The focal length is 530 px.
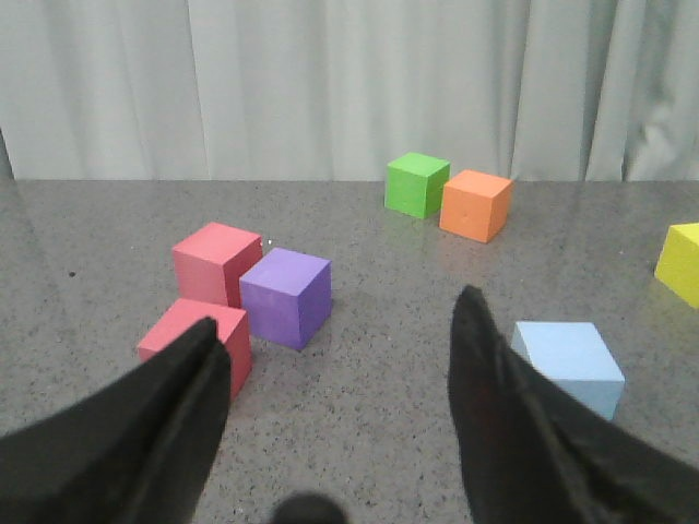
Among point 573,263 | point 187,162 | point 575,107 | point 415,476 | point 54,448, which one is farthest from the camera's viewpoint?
point 187,162

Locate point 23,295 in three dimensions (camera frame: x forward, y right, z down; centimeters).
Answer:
(54.9, -33.2, 5.8)

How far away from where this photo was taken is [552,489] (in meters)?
0.07

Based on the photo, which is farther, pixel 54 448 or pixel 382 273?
pixel 382 273

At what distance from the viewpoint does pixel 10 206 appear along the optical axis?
723 mm

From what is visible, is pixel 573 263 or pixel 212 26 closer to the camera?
pixel 573 263

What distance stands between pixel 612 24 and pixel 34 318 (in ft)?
2.43

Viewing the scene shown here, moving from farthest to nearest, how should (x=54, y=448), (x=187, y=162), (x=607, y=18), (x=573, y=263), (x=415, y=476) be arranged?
(x=187, y=162) → (x=607, y=18) → (x=573, y=263) → (x=415, y=476) → (x=54, y=448)

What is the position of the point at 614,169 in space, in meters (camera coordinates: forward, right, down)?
(0.777, 0.380, -0.098)

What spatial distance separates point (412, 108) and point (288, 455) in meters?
0.50

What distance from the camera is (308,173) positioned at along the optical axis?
0.79 metres

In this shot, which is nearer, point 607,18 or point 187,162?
point 607,18

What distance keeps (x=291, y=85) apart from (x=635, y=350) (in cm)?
51.3

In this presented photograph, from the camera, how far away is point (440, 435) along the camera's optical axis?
0.40 metres

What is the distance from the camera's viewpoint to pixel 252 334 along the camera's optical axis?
491mm

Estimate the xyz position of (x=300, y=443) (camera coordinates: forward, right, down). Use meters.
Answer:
(0.390, -0.036, 0.149)

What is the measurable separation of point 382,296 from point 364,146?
0.29m

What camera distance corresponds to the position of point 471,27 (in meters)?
0.68

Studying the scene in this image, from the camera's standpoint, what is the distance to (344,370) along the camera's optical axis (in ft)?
1.48

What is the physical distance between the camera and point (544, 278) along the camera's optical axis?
56.8cm

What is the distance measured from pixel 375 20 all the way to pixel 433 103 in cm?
13.2

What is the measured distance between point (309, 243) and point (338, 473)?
30.8cm

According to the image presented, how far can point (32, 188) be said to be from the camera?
77.4cm
